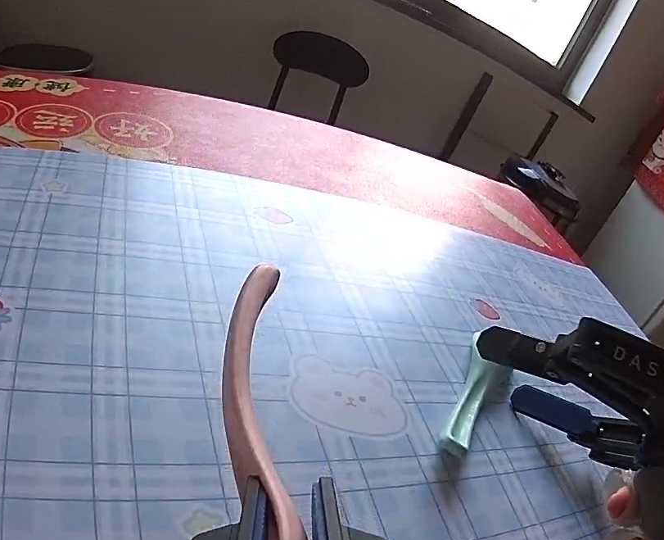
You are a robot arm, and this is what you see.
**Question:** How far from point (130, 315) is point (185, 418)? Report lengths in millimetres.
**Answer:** 65

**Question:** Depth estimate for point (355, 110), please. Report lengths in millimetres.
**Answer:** 1398

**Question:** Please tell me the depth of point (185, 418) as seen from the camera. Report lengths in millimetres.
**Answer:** 199

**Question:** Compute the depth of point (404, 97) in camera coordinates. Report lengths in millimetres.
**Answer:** 1421

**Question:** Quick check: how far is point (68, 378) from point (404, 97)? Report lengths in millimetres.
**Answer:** 1391

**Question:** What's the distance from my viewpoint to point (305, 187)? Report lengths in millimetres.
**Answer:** 441

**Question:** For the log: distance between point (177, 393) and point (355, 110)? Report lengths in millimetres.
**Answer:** 1303

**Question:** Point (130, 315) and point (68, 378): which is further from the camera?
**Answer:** point (130, 315)

